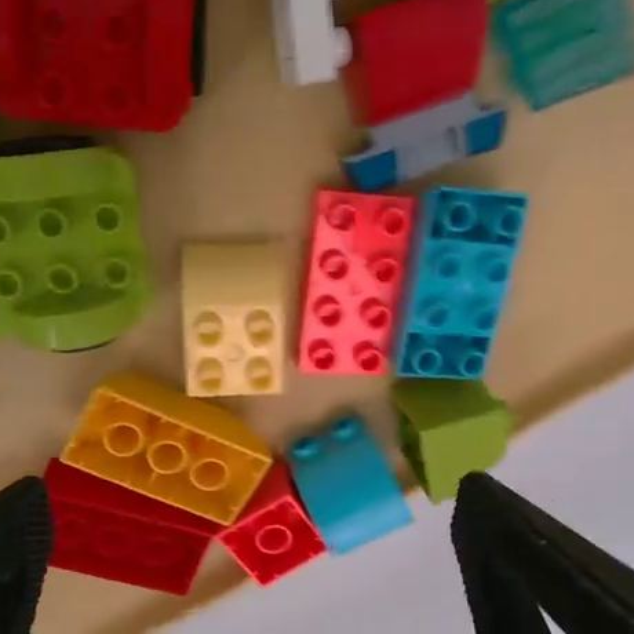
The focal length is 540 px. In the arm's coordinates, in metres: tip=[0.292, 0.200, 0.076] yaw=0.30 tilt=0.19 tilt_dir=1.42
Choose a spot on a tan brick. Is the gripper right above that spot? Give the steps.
Tan brick: pixel (233, 320)
Spot straight below the gripper: (235, 345)
Error right in the image ≈ -0.001 m
Error up in the image ≈ 0.009 m
Image right, in the arm's axes = (cos(yaw), sin(yaw)) = (cos(0.30), sin(0.30)) = (0.955, 0.296)
Image up, in the arm's axes = (-sin(yaw), cos(yaw)) = (-0.296, 0.955)
Move = error right · image right + error up · image up = -0.001 · (0.955, 0.296) + 0.009 · (-0.296, 0.955) = (-0.004, 0.008) m
Target = tip + move = (0.292, 0.200) + (-0.004, 0.008) = (0.288, 0.208) m
Length of the move = √((-0.004)² + 0.008²) = 0.009 m
Lined up (within 0.02 m)? 0.009 < 0.02, so yes
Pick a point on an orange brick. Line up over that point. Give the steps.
Orange brick: pixel (167, 448)
Spot straight below the gripper: (235, 345)
Error right in the image ≈ -0.025 m
Error up in the image ≈ -0.040 m
Image right, in the arm's axes = (cos(yaw), sin(yaw)) = (cos(0.30), sin(0.30)) = (0.955, 0.296)
Image up, in the arm's axes = (-sin(yaw), cos(yaw)) = (-0.296, 0.955)
Move = error right · image right + error up · image up = -0.025 · (0.955, 0.296) + (-0.040) · (-0.296, 0.955) = (-0.012, -0.046) m
Target = tip + move = (0.292, 0.200) + (-0.012, -0.046) = (0.280, 0.154) m
Length of the move = √((-0.012)² + (-0.046)²) = 0.048 m
Lined up before the move (within 0.02 m)? 0.048 ≥ 0.02, so no
